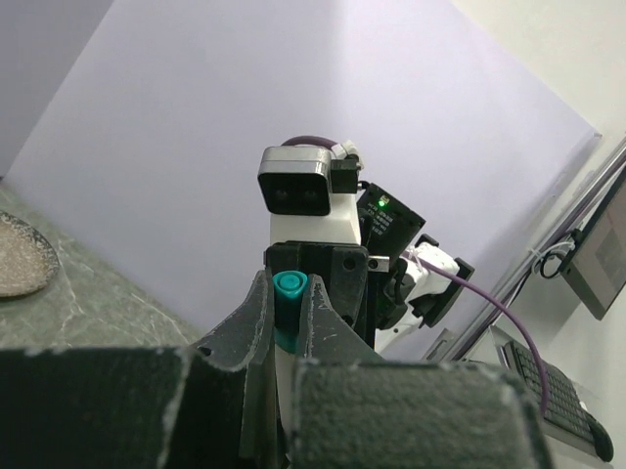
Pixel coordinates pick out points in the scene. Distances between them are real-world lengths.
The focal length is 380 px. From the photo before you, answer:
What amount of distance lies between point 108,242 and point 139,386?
91.7 cm

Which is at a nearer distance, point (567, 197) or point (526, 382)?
point (526, 382)

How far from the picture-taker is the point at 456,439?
1.16 inches

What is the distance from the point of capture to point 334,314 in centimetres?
10.1

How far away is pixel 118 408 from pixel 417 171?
82.8 cm

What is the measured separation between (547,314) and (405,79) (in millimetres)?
633

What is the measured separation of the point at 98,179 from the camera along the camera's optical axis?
32.50 inches

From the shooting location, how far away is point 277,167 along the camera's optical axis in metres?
0.222

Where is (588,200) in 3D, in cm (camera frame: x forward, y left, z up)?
(73.9, -54.0, 7.1)

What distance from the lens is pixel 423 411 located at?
31 millimetres

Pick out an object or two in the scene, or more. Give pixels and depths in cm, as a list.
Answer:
- black keyboard (558, 392): 73.7 cm
- monitor (605, 258): 69.6 cm

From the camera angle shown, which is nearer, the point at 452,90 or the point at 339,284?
the point at 339,284

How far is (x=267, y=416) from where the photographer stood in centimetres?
6.6

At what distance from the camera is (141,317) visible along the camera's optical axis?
0.710 metres

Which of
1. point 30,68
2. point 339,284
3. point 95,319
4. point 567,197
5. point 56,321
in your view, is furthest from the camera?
point 567,197

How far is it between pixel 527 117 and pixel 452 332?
485 millimetres

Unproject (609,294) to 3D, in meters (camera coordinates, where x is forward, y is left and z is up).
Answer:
(0.773, -0.609, -0.118)

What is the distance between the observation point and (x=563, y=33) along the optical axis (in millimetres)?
779
